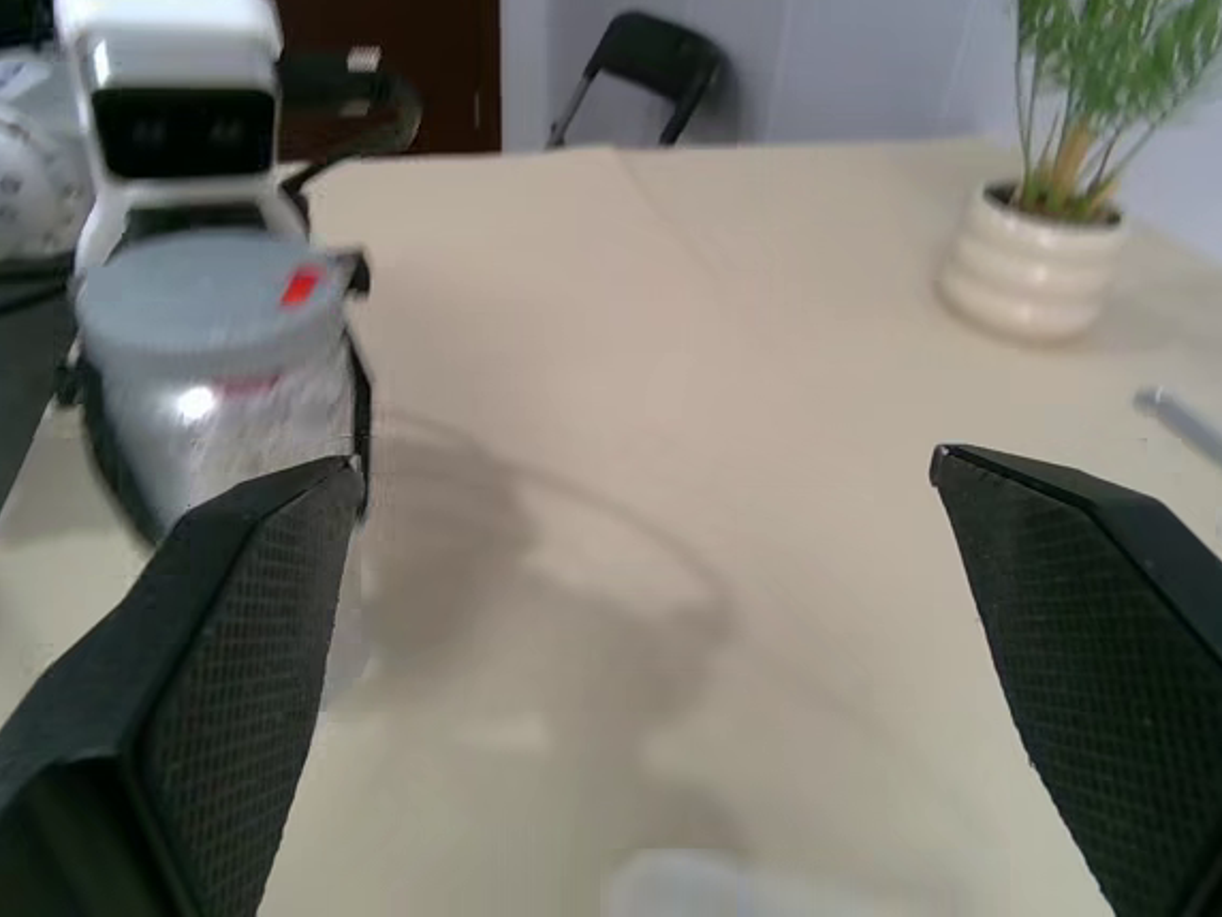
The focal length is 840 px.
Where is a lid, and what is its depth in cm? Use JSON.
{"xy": [189, 306], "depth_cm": 15.8}
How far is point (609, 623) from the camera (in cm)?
30.9
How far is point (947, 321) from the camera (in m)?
0.52
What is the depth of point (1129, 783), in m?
0.07
